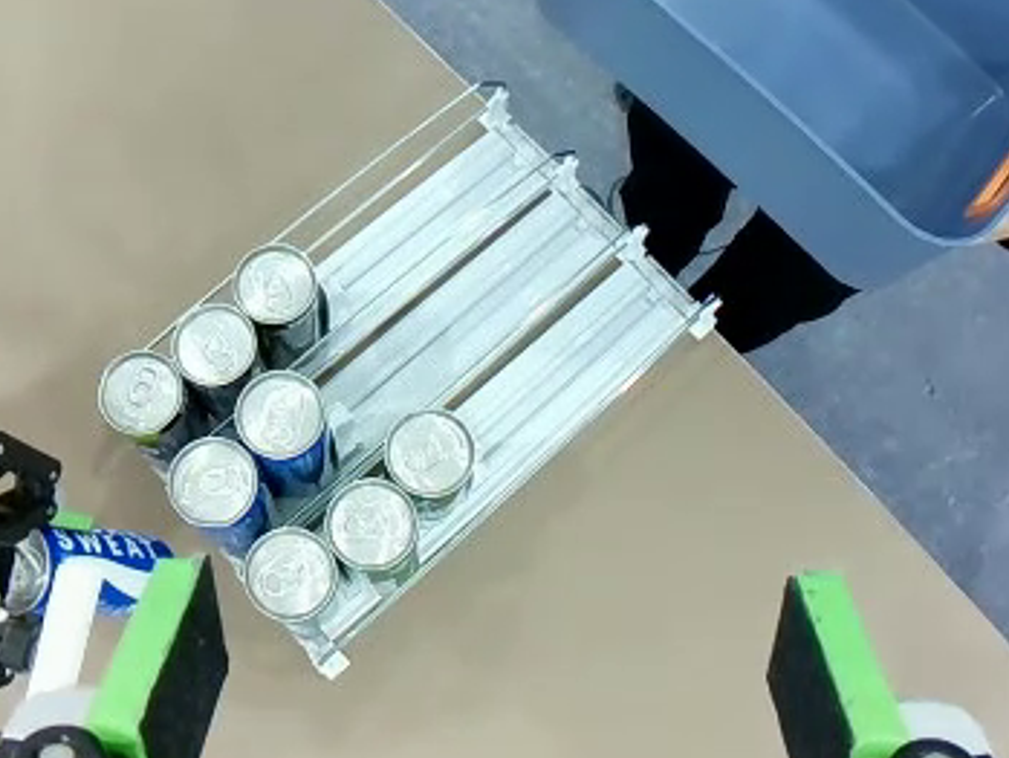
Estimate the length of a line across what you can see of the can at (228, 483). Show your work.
Actual size ≈ 5.0 cm
Edge pixels: (194, 525), (250, 459)
Size in the image = √((250 − 194)² + (525 − 459)²) = 87 px
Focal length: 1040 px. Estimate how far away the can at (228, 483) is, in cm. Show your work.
Distance = focal length × actual size ÷ size in the image = 1040 × 5.0 ÷ 87 = 59.8 cm
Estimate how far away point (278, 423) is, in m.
0.58
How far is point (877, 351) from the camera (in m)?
1.77
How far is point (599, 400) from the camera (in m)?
0.74
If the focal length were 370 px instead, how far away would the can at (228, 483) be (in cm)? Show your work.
Distance = focal length × actual size ÷ size in the image = 370 × 5.0 ÷ 87 = 21.3 cm
